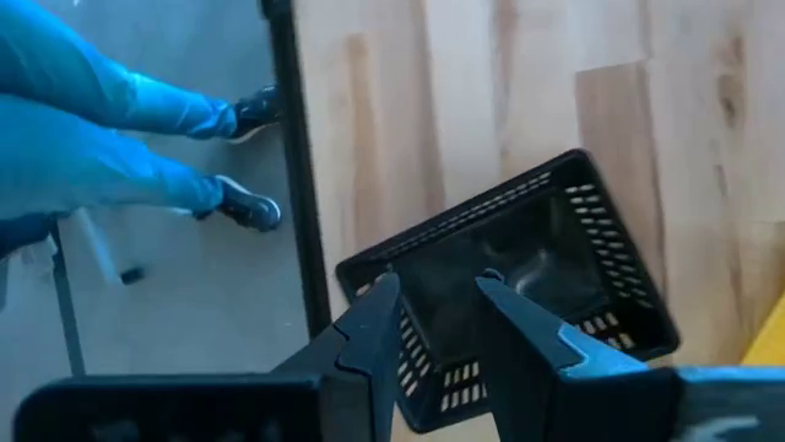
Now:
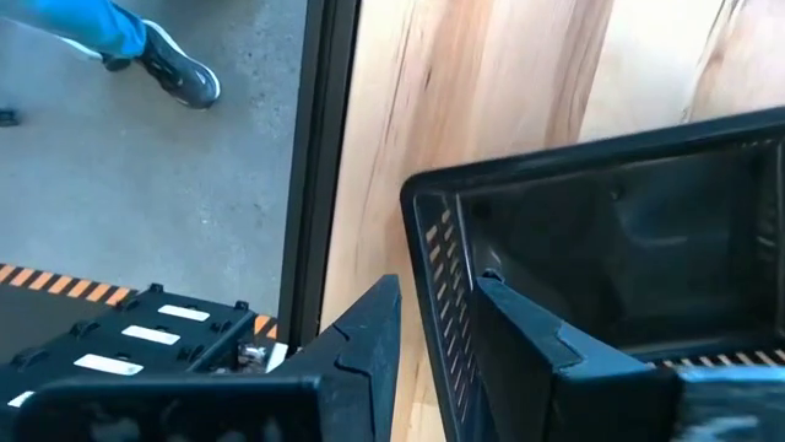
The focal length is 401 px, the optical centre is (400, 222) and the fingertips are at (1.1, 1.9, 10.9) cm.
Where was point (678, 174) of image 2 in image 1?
[504, 225]
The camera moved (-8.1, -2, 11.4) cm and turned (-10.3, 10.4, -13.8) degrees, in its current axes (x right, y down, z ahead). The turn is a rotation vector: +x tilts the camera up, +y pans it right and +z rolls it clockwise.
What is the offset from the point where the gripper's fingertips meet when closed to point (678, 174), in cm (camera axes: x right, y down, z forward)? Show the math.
Same point in image 1: (504, 225)
Lens distortion: small
Without the rotation = (504, 225) rotated by (10.3, -10.4, 13.8) degrees = (435, 170)
Disparity in x = 435 - 678 = -243 px
Pixels from centre = 435 - 400 = 35 px
Depth = (focal length * move right - pixels from centre * move ahead) / disparity = (401 * (-8.1) - 35 * 11.4) / (-243) = (-3248.1 - 399) / (-243) = -3647.1 / (-243) = 15.0 cm
Right of the camera = (x - centre x) * depth / focal length = (678 - 400) * 15.0 / 401 = 10.4 cm
Down from the camera = (y - centre y) * depth / focal length = (174 - 222) * 15.0 / 401 = -1.8 cm
Offset = (right, down, depth) - fingertips = (10.4, -1.8, 15.0) - (1.1, 1.9, 10.9) = (9.3, -3.7, 4.1) cm
Between the fingers? no
